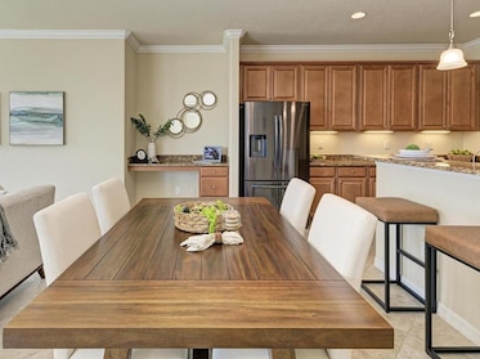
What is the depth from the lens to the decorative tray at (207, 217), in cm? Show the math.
Opposite edges: (173, 219), (241, 215)
True span parallel to the image plane ≈ 34.2 cm
Apparent span = sqrt((241 - 173)^2 + (219 - 215)^2) = 68 px
Focal length ≈ 320 px
Distance = focal length * true span / apparent span = 320 * 34.2 / 68 = 160.9 cm
